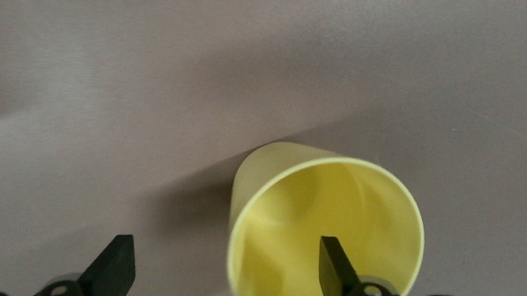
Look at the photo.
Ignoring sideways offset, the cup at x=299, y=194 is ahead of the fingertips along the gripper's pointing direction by 4 cm.
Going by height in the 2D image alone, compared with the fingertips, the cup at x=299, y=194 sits higher.
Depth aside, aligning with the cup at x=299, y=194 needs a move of 4 cm right and 2 cm up.
